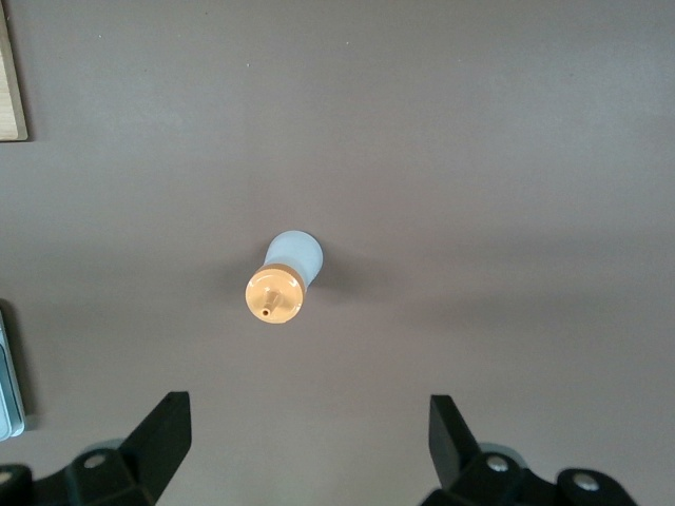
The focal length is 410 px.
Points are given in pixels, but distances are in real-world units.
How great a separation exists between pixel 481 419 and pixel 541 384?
95 mm

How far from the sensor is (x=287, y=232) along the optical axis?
51.5cm

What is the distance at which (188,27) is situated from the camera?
1.534ft

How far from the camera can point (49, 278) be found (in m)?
0.541

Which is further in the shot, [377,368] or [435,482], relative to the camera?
[435,482]

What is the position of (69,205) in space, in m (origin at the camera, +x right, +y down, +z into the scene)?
(-0.347, -0.064, 0.518)

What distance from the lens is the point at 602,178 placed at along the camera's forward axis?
493mm

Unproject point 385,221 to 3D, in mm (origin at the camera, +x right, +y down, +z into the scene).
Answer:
(57, -41, 512)

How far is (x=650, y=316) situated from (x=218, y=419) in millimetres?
603

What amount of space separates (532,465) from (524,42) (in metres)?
0.565

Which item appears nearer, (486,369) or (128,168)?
(128,168)

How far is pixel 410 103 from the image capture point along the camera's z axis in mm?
480

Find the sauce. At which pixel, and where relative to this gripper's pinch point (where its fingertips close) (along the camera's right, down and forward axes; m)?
(283, 278), offset (-0.040, -0.038, 0.205)

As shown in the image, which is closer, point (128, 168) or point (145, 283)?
point (128, 168)

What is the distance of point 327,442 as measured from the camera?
0.585m

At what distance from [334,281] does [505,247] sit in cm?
22.1

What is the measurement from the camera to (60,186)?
1.684ft

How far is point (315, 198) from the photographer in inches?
19.97
